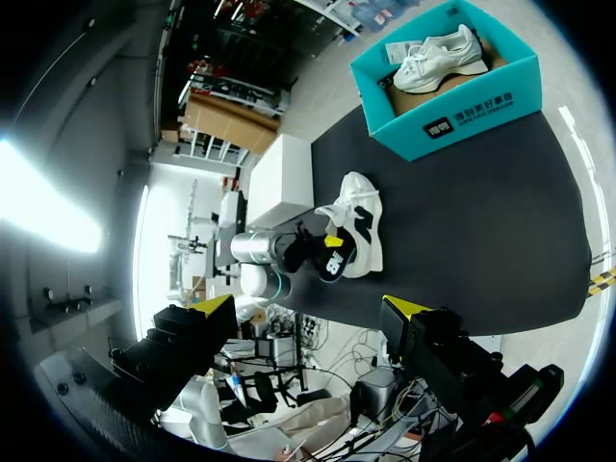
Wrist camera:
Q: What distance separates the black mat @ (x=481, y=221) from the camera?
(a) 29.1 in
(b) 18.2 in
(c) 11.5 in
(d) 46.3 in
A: c
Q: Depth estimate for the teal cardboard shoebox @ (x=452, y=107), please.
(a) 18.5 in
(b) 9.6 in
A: b
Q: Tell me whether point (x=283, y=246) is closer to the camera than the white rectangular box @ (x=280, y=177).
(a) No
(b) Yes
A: b
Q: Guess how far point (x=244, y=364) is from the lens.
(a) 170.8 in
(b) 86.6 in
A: b
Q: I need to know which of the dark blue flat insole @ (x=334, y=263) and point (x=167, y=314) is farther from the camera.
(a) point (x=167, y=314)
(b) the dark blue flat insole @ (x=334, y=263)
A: b
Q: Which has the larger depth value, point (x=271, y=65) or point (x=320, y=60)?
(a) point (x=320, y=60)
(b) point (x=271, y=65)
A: b
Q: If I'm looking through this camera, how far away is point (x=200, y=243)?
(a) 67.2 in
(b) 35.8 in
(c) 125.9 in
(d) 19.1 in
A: a
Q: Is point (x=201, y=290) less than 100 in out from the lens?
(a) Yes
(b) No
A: b
